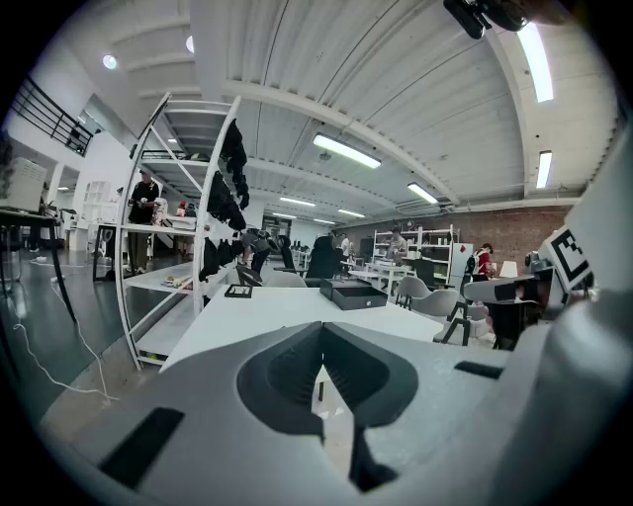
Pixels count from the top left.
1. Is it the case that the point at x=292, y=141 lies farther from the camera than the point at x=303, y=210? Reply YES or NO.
NO
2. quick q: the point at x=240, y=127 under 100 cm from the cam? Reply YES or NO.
NO
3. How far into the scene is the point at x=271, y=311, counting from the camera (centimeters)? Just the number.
49
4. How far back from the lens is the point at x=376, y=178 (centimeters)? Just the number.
326
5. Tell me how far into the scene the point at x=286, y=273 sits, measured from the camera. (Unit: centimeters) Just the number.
111
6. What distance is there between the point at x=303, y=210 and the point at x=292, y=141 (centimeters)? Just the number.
257
